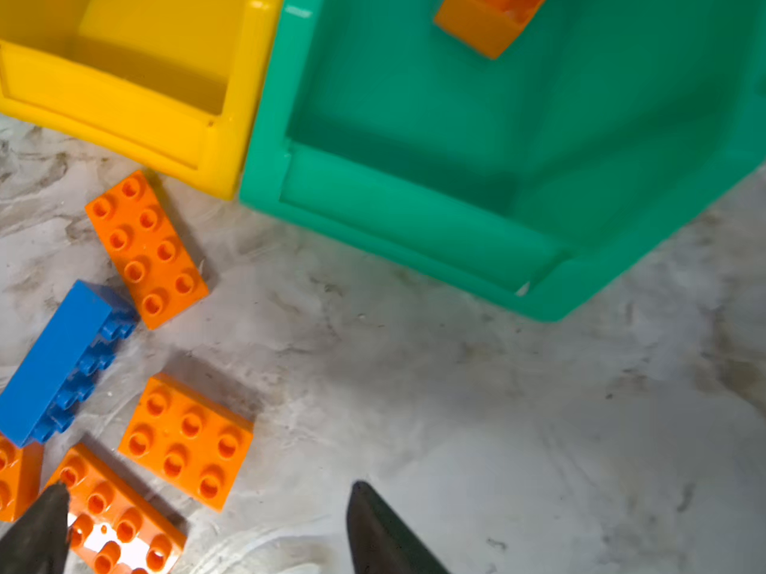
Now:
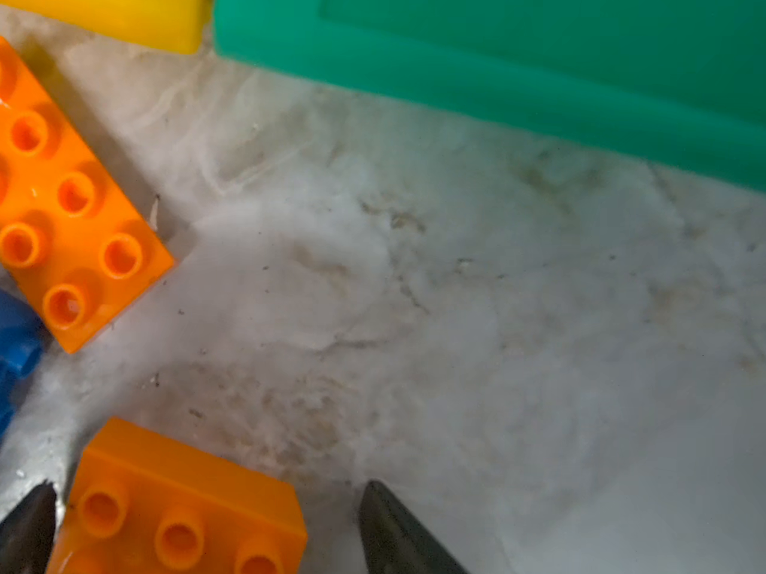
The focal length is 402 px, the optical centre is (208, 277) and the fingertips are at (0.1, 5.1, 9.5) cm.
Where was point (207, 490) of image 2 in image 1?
[209, 409]
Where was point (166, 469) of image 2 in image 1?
[191, 394]
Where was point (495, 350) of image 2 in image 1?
[374, 365]
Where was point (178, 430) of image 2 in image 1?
[198, 383]
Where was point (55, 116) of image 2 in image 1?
[160, 212]
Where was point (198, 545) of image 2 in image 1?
[199, 429]
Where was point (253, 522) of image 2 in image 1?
[228, 425]
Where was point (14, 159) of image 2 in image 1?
[137, 230]
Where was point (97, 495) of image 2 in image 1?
[153, 399]
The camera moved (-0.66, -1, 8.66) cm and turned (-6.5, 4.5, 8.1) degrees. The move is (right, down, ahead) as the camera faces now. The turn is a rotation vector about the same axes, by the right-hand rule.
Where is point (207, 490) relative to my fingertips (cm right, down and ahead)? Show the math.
In image 1: (209, 409)
Lens distortion: small
With the camera's turn undone = (209, 409) rotated by (6.5, -4.5, -8.1) degrees = (193, 361)
Disparity in y = 361 - 490 = -129 px
Pixels from centre = 361 - 277 = 84 px
Depth = (focal length * move down - pixels from centre * move ahead) / disparity = (402 * (-1) - 84 * 8.66) / (-129) = (-402 - 727.44) / (-129) = -1129.44 / (-129) = 8.8 cm
Right of the camera ~ 0.0 cm
Down from the camera ~ 4.3 cm
Offset = (right, down, depth) - fingertips = (0.0, 4.3, 8.8) - (0.1, 5.1, 9.5) = (-0.1, -0.8, -0.7) cm
Would the fingertips close on that exact spot? yes
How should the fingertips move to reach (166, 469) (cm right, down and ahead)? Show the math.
In image 1: (191, 394)
Lens distortion: small
With the camera's turn undone = (191, 394) rotated by (6.5, -4.5, -8.1) degrees = (173, 350)
Disparity in y = 350 - 469 = -119 px
Pixels from centre = 350 - 277 = 73 px
Depth = (focal length * move down - pixels from centre * move ahead) / disparity = (402 * (-1) - 73 * 8.66) / (-119) = (-402 - 632.18) / (-119) = -1034.18 / (-119) = 8.7 cm
Right of the camera ~ -0.9 cm
Down from the camera ~ 3.9 cm
Offset = (right, down, depth) - fingertips = (-0.9, 3.9, 8.7) - (0.1, 5.1, 9.5) = (-1.0, -1.2, -0.8) cm
Would the fingertips close on that exact spot? maybe
